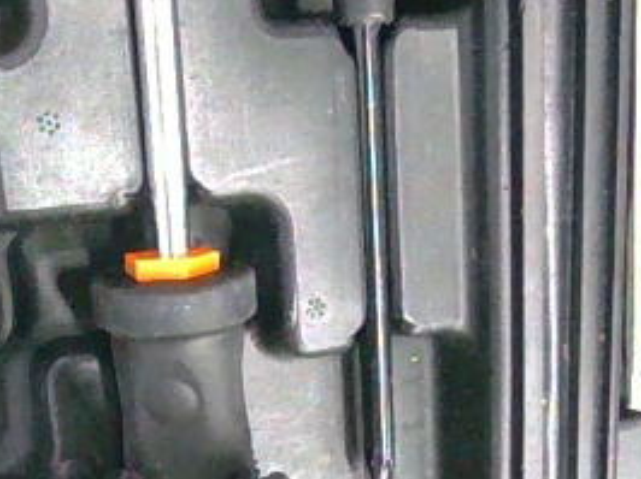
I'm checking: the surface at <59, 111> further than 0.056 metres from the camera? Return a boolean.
True
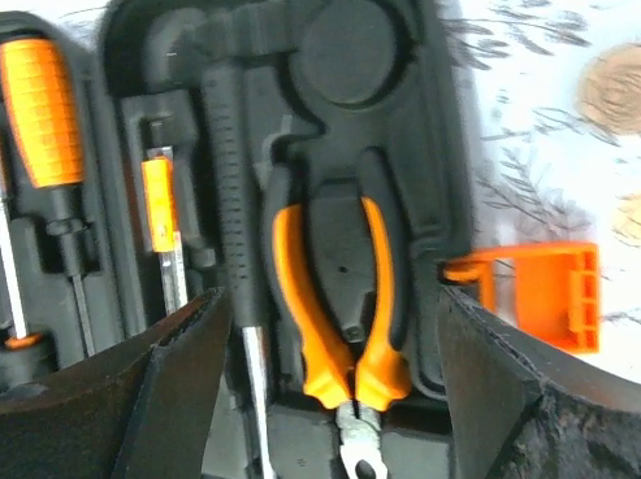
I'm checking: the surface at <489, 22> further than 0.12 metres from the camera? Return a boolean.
True
